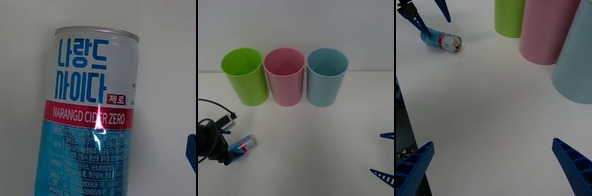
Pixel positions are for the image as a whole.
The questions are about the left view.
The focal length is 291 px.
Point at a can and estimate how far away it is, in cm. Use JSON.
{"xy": [88, 155], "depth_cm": 14.9}
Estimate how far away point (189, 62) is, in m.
0.20
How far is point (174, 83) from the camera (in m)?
0.20
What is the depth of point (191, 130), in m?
0.19
